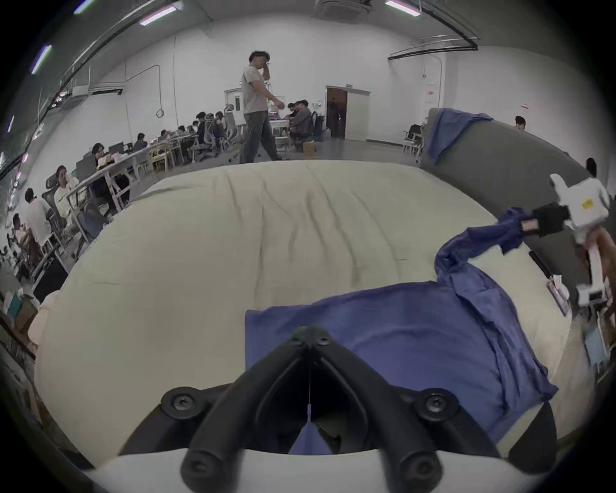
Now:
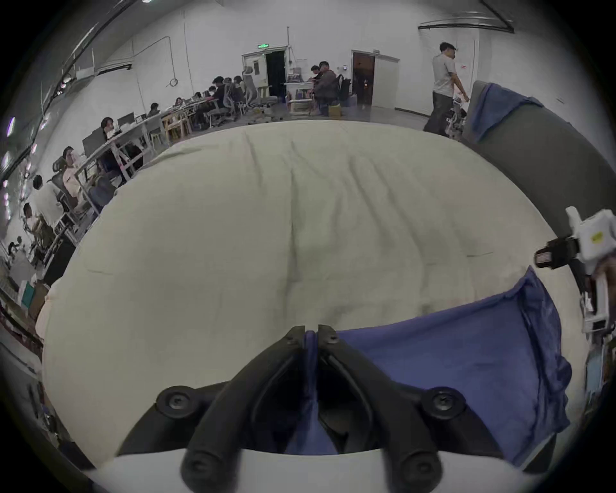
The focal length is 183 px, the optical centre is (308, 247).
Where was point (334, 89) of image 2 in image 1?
[309, 125]
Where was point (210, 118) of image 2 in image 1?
[193, 153]
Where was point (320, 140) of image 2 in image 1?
[286, 180]
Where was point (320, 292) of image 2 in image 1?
[276, 288]
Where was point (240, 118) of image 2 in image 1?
[220, 154]
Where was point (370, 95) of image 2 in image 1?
[343, 128]
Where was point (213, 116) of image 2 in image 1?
[196, 151]
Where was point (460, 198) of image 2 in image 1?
[402, 217]
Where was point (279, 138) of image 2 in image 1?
[254, 179]
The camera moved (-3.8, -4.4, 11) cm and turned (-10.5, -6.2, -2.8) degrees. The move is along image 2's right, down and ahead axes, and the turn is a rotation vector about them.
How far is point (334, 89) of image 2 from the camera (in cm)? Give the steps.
Same point in image 1: (309, 125)
Lens distortion: too large to triangulate
Depth by eye ≈ 273.5 cm
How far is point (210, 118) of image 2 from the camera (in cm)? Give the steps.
Same point in image 1: (193, 153)
Lens distortion: too large to triangulate
Depth by eye ≈ 322.4 cm
